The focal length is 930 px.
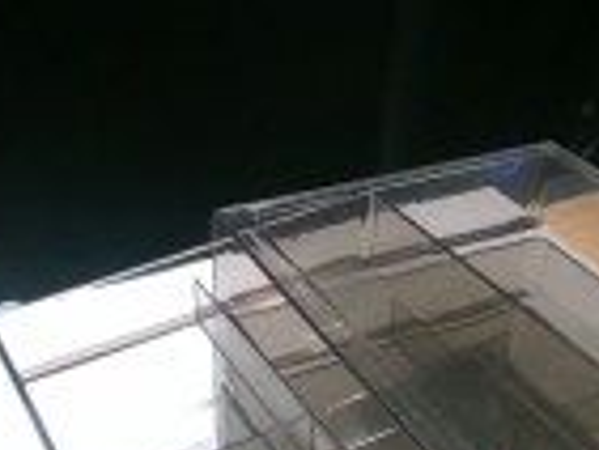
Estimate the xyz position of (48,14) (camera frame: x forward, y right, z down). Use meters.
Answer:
(0.904, -0.243, -0.202)

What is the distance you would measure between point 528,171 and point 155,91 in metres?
0.727

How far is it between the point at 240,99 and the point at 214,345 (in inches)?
32.10

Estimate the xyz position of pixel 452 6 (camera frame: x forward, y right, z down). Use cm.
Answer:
(122.2, 18.9, -27.1)

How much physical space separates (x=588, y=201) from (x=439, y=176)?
0.051m

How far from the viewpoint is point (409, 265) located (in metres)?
0.313

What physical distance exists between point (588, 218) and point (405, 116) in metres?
0.942

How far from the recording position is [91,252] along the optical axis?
104.7 centimetres

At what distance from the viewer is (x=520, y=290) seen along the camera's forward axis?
32.9cm

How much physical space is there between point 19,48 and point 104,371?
27.15 inches

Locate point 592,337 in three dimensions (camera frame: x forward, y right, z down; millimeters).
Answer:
(311, 96, 38)

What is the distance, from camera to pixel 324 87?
1.156 m

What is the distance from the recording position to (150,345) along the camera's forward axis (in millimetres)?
292

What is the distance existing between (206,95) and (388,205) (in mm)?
769

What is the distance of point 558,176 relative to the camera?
33.5cm

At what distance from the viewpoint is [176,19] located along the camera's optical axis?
3.257 ft

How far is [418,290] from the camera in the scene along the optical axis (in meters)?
0.312

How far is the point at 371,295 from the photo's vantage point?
31.1 centimetres
